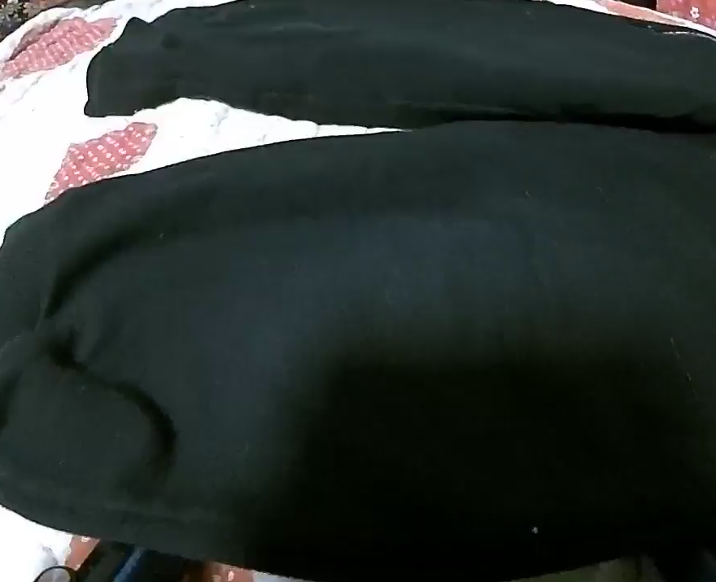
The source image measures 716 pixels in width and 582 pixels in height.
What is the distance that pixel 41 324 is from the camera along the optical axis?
0.400ft

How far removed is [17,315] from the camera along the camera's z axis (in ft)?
0.405

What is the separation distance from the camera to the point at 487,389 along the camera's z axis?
9.9 cm

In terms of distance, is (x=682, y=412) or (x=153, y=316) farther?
(x=153, y=316)

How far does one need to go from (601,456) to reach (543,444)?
1.3cm

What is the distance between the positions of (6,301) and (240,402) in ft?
0.293

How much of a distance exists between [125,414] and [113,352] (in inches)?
0.81

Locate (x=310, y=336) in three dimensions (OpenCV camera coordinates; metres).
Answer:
(-0.010, 0.010, 0.109)

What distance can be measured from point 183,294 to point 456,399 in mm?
72

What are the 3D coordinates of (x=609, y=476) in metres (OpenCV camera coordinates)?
(0.049, 0.037, 0.086)

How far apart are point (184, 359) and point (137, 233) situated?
4.9 cm

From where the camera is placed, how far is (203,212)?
0.139 meters

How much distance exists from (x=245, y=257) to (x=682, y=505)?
11.8cm

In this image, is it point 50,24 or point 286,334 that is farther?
point 50,24

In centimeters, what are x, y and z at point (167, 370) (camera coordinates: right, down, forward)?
(-4.5, 1.8, 11.0)

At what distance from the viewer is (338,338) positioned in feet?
0.355

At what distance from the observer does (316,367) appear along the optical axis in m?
0.104

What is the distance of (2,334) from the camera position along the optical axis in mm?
120

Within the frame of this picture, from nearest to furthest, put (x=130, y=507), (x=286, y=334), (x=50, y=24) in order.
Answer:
(x=130, y=507)
(x=286, y=334)
(x=50, y=24)

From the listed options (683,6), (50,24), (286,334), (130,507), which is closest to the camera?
(130,507)

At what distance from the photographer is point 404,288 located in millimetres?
114

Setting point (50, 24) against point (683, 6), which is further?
point (683, 6)

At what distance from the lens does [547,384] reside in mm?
98
